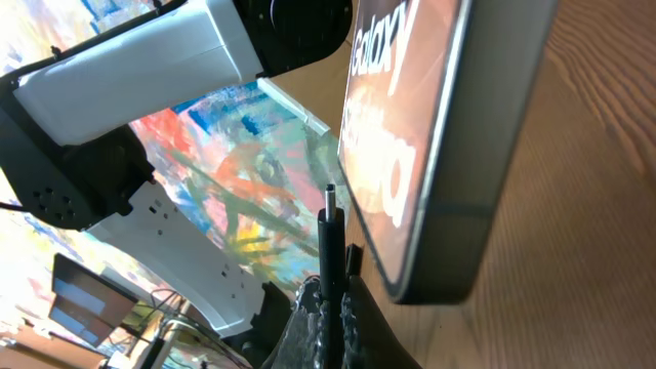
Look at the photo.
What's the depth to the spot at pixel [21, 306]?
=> 2.470 meters
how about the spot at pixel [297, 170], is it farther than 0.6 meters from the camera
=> Yes
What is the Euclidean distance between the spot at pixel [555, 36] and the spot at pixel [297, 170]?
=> 0.708 meters
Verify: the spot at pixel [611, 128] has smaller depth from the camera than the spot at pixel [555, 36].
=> Yes
